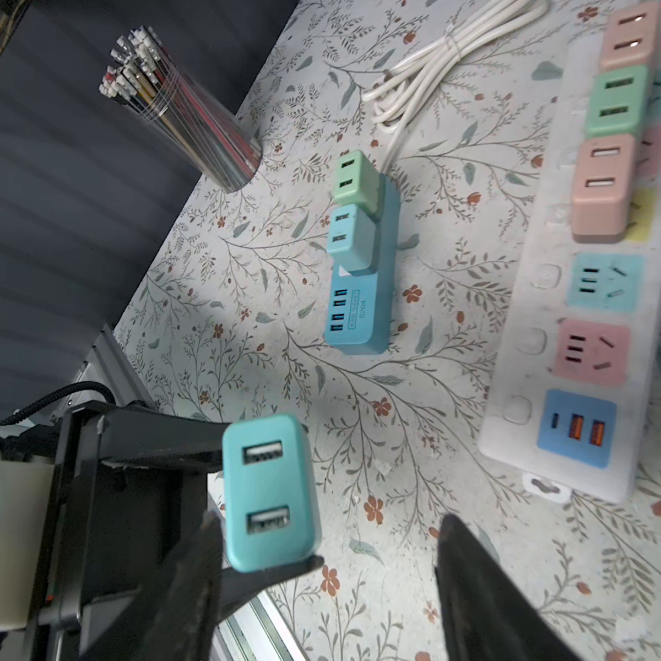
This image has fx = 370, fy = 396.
**Question:** To spot the teal socket near (603, 282) near the beginning of an edge-to-edge sweep of the photo, should the sweep begin at the right or left edge?
[a] right
[b] left
**Answer:** a

**Question:** Swinging the camera left or right: which one points it more at the white power strip near (644, 365)?
[a] right
[b] left
**Answer:** a

**Question:** Suppose a half-photo thumbnail must include the white power strip near (644, 365). Which half, left or right, should it show?
[a] left
[b] right
**Answer:** b

**Question:** Suppose the picture is shown in a mirror. Does the teal socket near (603, 282) then appear on the right?
[a] no
[b] yes
**Answer:** a

